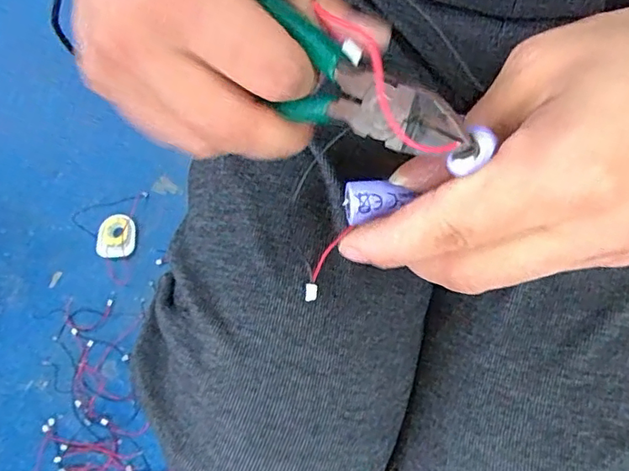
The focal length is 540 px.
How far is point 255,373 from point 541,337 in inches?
4.82

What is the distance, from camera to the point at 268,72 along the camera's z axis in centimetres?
15.6

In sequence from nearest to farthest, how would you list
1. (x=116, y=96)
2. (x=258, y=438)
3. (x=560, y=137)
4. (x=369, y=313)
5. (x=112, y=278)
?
(x=560, y=137)
(x=116, y=96)
(x=258, y=438)
(x=369, y=313)
(x=112, y=278)

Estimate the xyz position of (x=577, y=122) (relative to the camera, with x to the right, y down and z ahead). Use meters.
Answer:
(0.062, -0.027, 0.122)

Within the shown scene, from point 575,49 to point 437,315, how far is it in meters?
0.160

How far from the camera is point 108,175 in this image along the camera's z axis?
2.528 ft

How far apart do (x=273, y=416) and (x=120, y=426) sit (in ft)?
1.741

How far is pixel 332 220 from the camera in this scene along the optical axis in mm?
243

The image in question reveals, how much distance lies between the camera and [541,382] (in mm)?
219

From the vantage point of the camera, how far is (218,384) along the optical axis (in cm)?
22.4

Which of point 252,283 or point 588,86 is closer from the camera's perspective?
point 588,86

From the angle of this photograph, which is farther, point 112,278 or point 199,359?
point 112,278

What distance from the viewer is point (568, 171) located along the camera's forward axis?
0.120 m

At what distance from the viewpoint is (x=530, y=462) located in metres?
0.210

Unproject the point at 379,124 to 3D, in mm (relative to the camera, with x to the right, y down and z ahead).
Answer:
(19, -32, 152)

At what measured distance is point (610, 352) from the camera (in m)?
0.219

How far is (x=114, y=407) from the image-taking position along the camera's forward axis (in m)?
0.684

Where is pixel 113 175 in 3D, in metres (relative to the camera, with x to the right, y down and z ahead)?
(-0.276, -0.084, 0.769)

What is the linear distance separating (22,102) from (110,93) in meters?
0.749

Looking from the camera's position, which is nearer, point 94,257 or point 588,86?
point 588,86

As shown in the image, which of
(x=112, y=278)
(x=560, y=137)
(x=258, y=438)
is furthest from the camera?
(x=112, y=278)

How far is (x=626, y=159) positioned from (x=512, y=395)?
135mm

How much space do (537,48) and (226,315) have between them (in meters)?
0.158
